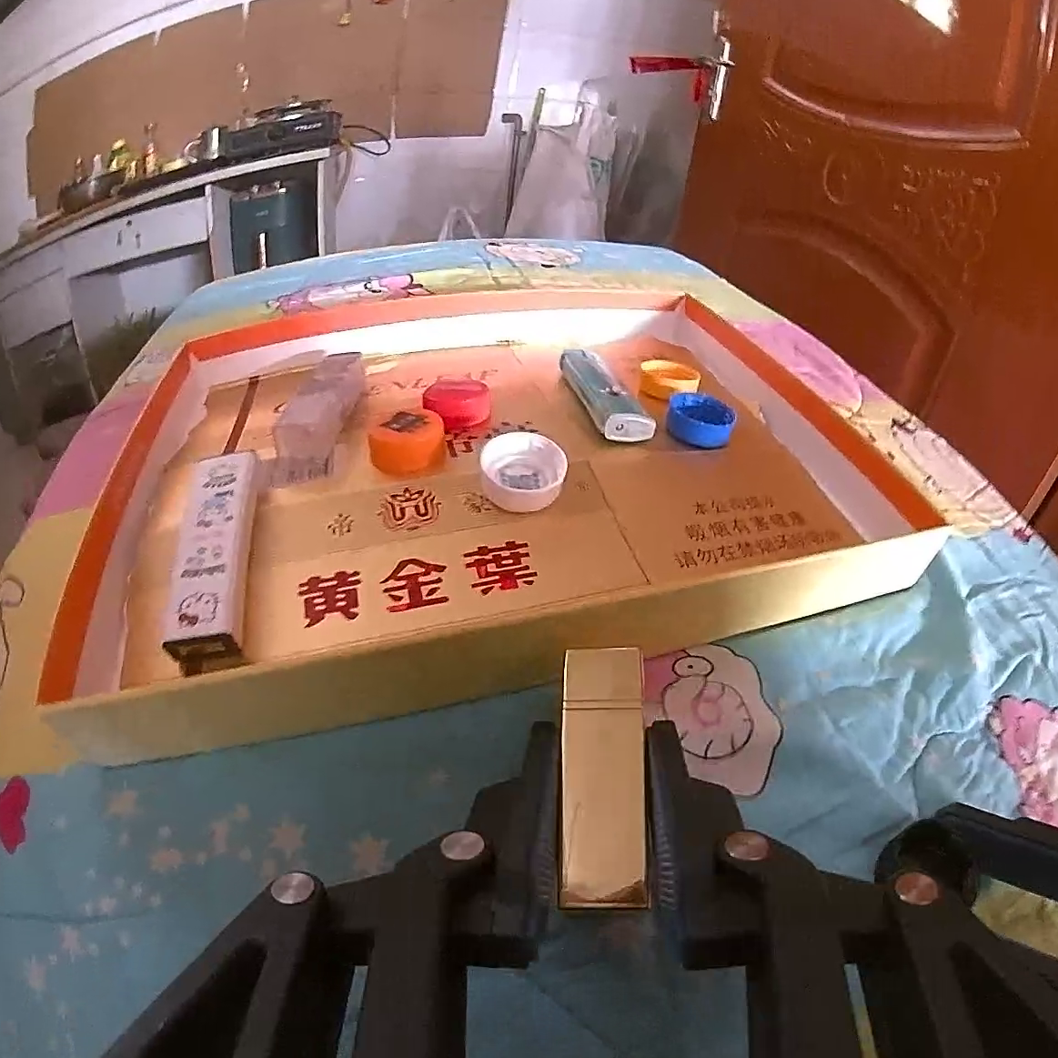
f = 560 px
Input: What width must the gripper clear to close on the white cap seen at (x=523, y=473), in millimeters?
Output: About 30 mm, judging by the image.
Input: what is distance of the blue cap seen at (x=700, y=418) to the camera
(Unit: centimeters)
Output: It's roughly 24.8 cm from the lens.
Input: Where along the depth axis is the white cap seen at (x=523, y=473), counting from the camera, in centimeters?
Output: About 19.2 cm from the camera.
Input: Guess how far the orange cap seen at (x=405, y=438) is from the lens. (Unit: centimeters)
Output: The depth is 18.8 cm.
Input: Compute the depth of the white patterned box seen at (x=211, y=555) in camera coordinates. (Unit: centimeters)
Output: Estimated at 14.2 cm.
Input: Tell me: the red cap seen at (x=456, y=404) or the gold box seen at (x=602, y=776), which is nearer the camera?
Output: The gold box is nearer.
